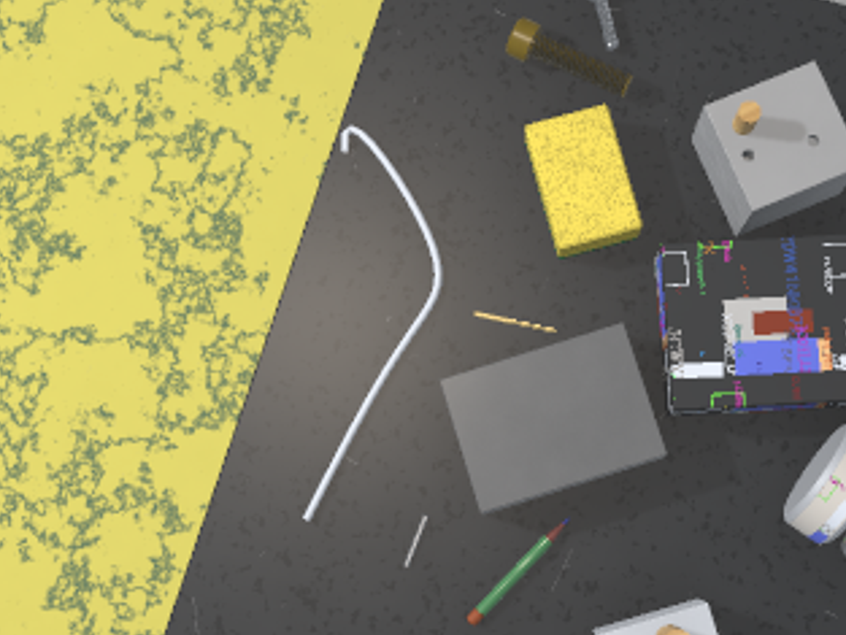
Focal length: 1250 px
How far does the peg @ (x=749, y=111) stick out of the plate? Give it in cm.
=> 2.8
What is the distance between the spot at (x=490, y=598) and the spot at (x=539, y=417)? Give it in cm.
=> 14.0
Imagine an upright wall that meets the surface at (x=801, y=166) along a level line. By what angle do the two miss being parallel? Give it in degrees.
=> 90
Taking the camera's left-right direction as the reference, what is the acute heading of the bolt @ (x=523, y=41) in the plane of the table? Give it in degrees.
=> 27
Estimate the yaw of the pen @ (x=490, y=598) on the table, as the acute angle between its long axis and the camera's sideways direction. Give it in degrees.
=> 46
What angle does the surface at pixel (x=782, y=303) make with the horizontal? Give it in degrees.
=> 0
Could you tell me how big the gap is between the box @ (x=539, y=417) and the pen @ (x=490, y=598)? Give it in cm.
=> 2.1
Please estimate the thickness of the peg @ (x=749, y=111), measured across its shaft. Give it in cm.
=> 1.6
